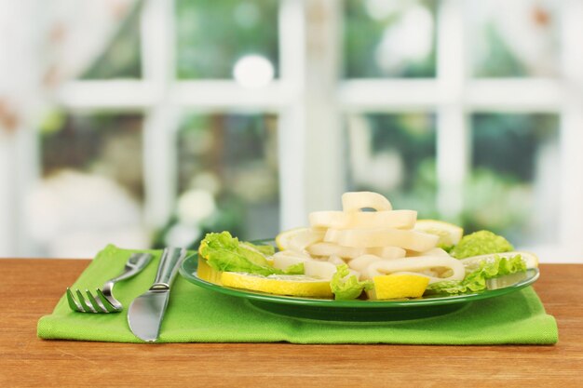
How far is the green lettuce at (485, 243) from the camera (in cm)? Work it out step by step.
Opposite edges: (450, 252), (510, 243)
True size ≈ 4.9 cm
Size in the image = √((510 − 450)² + (252 − 243)²) = 61 px
Focal length ≈ 1380 px
Depth = focal length × true size ÷ size in the image = 1380 × 4.9 ÷ 61 = 110.9 cm
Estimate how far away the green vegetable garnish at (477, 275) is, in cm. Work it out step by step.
Opposite edges: (437, 293), (520, 255)
True size ≈ 6.5 cm
Size in the image = √((520 − 437)² + (293 − 255)²) = 91 px
Depth = focal length × true size ÷ size in the image = 1380 × 6.5 ÷ 91 = 98.6 cm
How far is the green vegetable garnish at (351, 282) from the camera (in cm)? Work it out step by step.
Opposite edges: (329, 283), (372, 283)
True size ≈ 2.9 cm
Size in the image = 372 − 329 = 43 px
Depth = focal length × true size ÷ size in the image = 1380 × 2.9 ÷ 43 = 93.1 cm
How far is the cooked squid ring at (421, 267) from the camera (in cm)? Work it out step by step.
Opposite edges: (366, 268), (465, 268)
True size ≈ 6.9 cm
Size in the image = 465 − 366 = 99 px
Depth = focal length × true size ÷ size in the image = 1380 × 6.9 ÷ 99 = 96.2 cm
